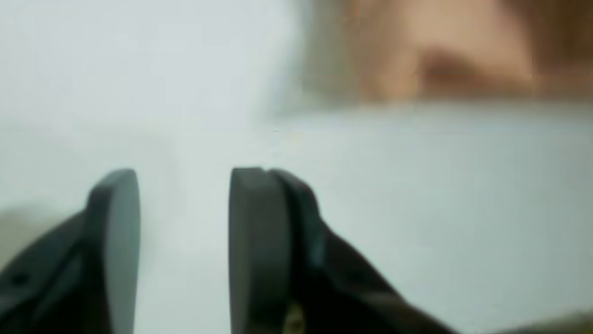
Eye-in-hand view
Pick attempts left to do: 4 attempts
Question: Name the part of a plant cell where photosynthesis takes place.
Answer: The chloroplast

Question: Distance of the surface at (x=329, y=174) from the lens? Reply in plain English.
Answer: Roughly 0.162 metres from the viewpoint.

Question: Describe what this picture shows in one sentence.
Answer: A blurry close-up shows two dark gripper fingers in front of a pale white surface, with a brownish object at the top right.

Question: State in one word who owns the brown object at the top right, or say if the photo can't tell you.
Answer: Unknown

Question: From this vantage point, how far off is the point seen at (x=512, y=1)? Reply in plain English.
Answer: I'd say 0.154 metres.

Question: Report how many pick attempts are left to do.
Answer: 4 attempts

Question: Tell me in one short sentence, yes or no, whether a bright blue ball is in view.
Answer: No, there is no bright blue ball in view.

